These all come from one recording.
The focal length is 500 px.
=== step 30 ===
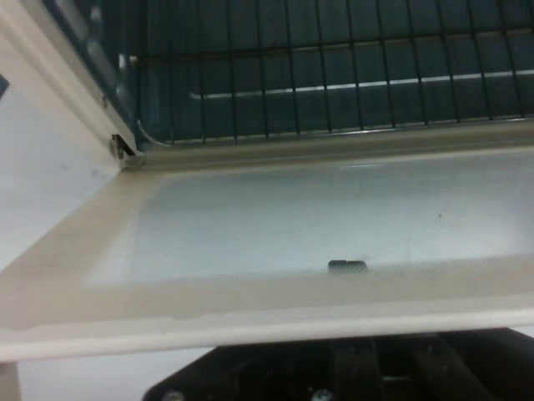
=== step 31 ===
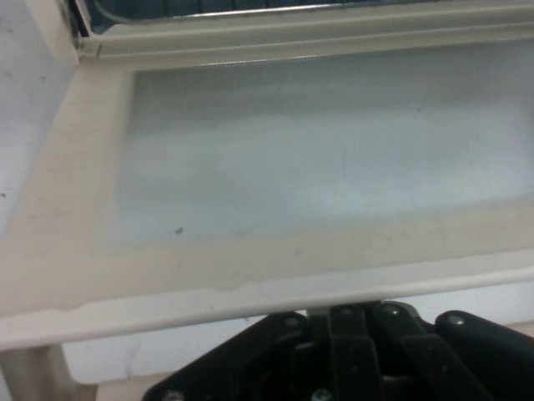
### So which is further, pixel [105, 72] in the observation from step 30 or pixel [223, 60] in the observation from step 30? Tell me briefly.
It would be pixel [223, 60] in the observation from step 30.

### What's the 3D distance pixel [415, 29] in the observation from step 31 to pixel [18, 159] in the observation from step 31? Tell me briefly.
Looks like 0.296 m.

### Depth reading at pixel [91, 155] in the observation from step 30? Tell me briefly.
0.345 m, roughly.

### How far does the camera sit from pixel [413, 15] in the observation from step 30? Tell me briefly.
Around 0.418 m.

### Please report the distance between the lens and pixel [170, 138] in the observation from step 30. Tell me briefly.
About 0.385 m.

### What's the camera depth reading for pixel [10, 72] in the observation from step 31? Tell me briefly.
Somewhere near 0.384 m.

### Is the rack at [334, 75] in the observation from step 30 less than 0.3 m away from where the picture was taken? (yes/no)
No

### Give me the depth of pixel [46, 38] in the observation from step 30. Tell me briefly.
Roughly 0.229 m from the viewpoint.

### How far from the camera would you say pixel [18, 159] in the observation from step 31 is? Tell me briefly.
About 0.357 m.

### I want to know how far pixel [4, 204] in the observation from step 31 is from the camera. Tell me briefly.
It's roughly 0.343 m from the lens.

